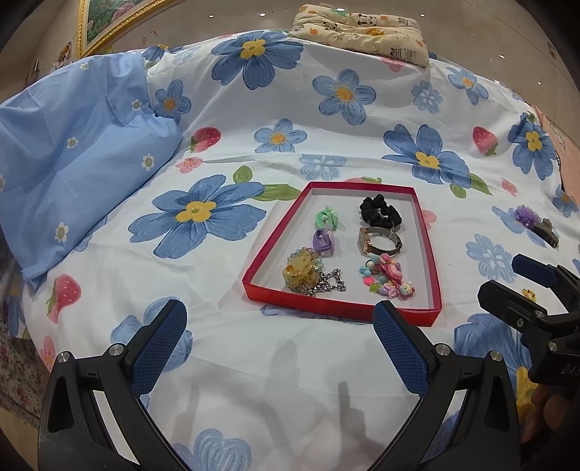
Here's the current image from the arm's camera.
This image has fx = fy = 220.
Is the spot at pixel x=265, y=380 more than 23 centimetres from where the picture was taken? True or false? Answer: False.
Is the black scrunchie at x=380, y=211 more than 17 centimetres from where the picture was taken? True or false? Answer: True.
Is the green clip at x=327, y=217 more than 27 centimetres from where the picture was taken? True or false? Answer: True.
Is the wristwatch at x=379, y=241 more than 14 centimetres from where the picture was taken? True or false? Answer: True.
